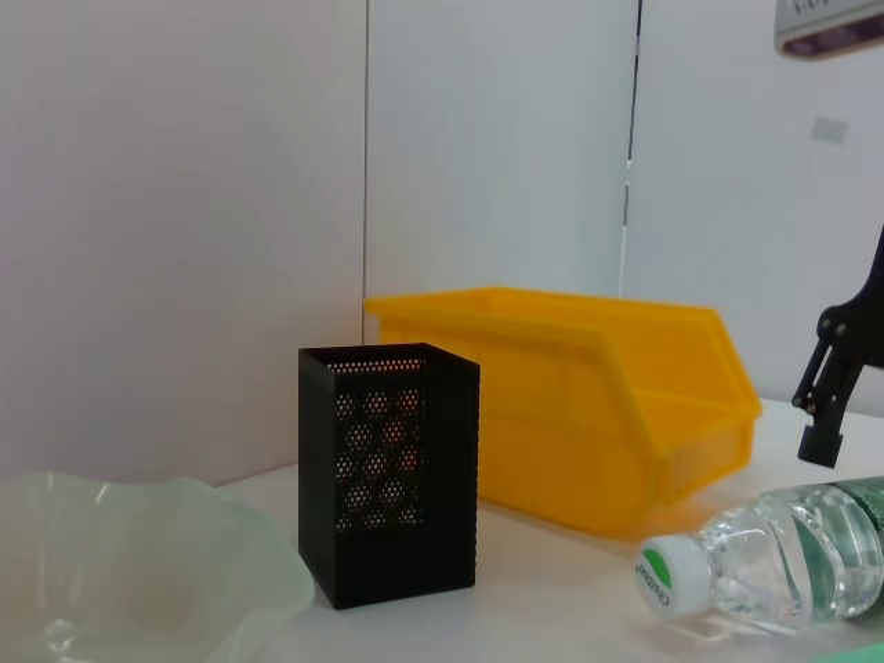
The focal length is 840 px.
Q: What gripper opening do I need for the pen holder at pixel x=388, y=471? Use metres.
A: Close to 0.090 m.
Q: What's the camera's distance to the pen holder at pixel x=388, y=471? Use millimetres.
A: Its depth is about 377 mm.
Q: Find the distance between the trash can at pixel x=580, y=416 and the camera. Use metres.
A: The trash can at pixel x=580, y=416 sits about 0.451 m away.
